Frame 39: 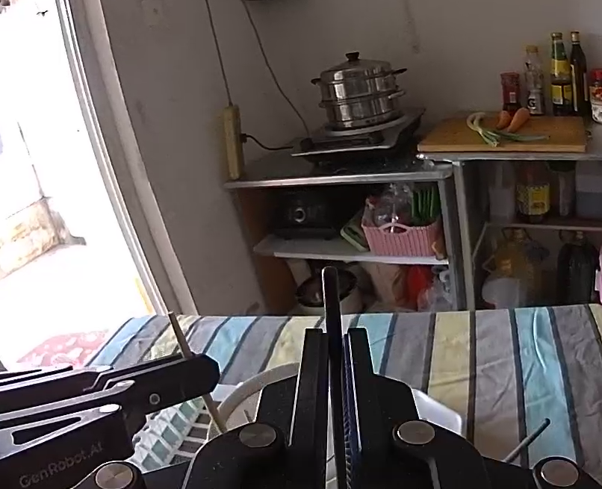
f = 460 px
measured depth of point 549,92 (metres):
1.22
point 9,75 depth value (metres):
2.39
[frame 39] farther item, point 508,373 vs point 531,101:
point 531,101
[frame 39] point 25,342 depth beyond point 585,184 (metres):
1.01
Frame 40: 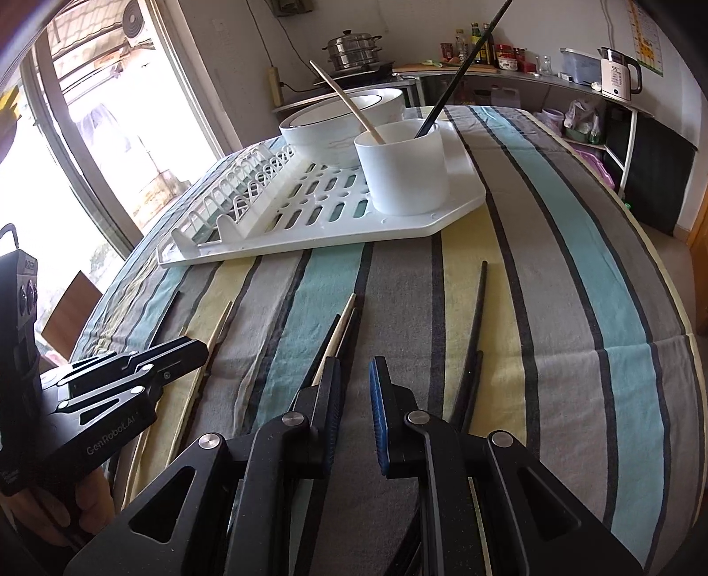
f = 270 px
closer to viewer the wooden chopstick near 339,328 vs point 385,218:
wooden chopstick near 339,328
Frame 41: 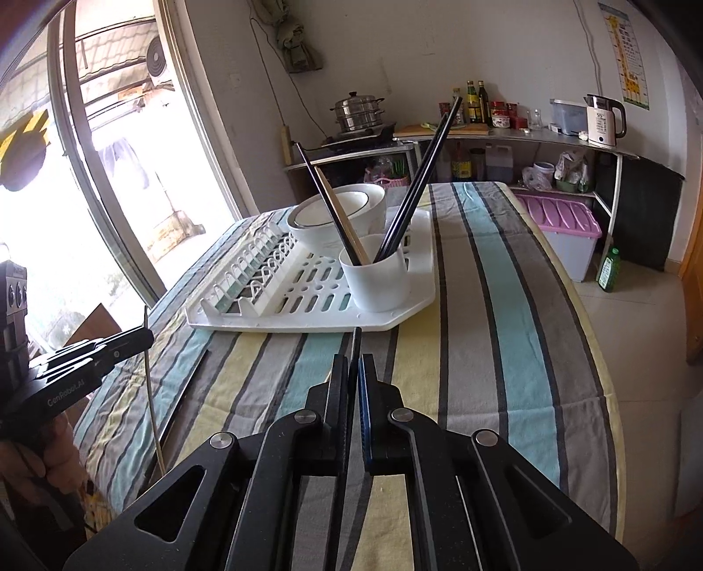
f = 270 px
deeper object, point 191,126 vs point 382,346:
point 191,126
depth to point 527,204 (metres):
1.12
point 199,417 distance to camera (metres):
0.24
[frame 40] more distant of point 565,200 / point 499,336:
point 565,200
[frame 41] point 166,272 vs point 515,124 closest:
point 515,124
